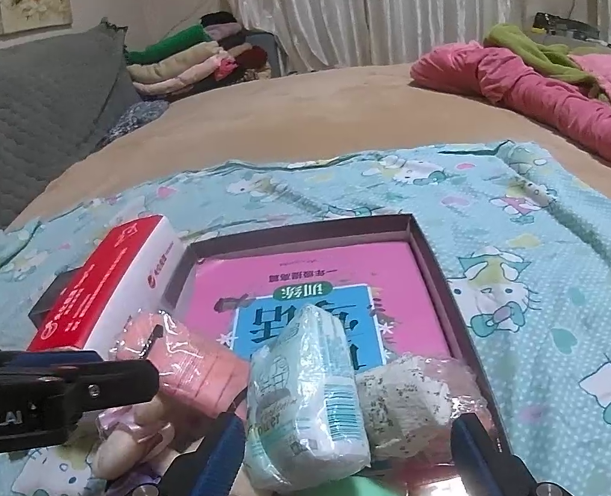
Q1. What is the true 3D distance from the point at column 83, row 277 to the point at column 211, row 82? Give it in meters. A rough figure will do.
A1. 1.80 m

Q2. What's the z-distance of the point at column 602, row 465 from the camera? Give it in meters. A rough figure will do.
A2. 0.14 m

Q3. Which one's nearer, the point at column 94, row 122 or the point at column 211, row 82?
A3. the point at column 94, row 122

